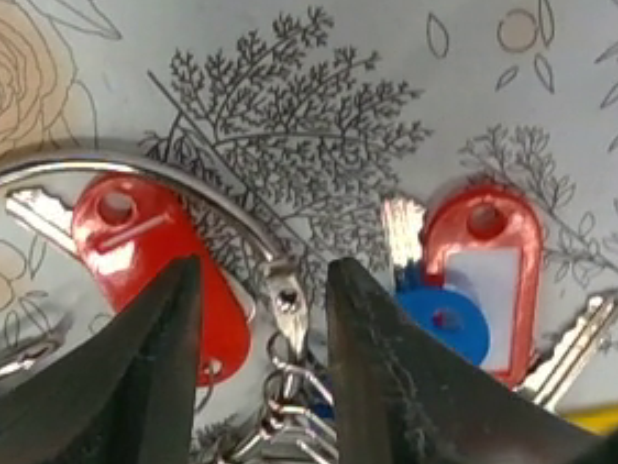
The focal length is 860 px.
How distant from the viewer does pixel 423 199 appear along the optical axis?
166 mm

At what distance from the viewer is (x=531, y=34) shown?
151mm

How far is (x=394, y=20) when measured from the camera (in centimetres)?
14.9

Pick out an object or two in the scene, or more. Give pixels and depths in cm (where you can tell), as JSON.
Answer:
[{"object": "large silver keyring", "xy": [27, 172]}, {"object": "red tag", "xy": [482, 264], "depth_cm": 17.0}, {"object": "blue-headed key", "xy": [438, 319]}, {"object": "red-headed key", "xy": [135, 247], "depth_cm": 16.4}]

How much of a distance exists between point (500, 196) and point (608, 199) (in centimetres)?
2.2

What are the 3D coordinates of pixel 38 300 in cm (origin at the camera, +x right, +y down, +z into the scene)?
(-5.5, 1.4, 17.5)

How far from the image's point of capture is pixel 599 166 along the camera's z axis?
0.538ft

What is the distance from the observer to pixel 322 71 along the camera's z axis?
0.15 m

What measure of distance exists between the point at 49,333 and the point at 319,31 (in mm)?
84

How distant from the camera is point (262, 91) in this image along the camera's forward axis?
15.4cm

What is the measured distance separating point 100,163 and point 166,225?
0.67 inches

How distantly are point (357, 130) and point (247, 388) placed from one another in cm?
6.3

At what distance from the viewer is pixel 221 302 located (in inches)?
6.73

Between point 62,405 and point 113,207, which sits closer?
point 62,405

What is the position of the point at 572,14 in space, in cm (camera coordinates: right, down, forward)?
(4.6, -3.8, 15.0)

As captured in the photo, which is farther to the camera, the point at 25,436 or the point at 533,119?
the point at 533,119

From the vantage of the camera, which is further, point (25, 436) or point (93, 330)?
point (93, 330)

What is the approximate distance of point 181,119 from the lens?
156mm
